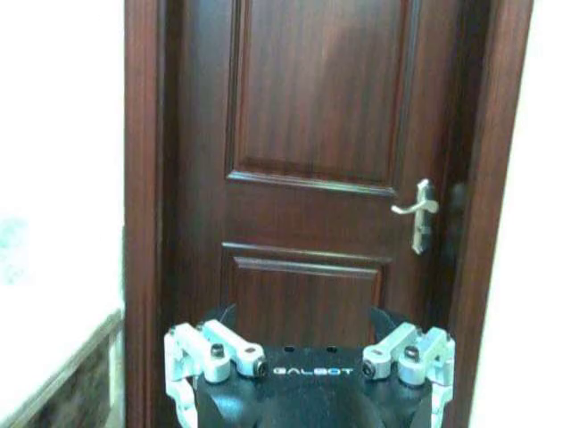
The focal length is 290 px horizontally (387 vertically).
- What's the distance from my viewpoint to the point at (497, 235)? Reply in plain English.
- Approximately 21.7 inches.
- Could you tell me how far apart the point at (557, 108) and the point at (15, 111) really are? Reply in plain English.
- Roughly 40.2 inches in a straight line.
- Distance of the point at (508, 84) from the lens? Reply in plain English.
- Looks like 20.7 inches.
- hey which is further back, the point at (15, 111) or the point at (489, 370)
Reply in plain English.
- The point at (489, 370) is more distant.
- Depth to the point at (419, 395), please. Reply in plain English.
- Close to 4.4 inches.
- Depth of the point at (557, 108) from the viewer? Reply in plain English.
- About 22.0 inches from the camera.
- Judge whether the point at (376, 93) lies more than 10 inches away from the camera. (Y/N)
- Y
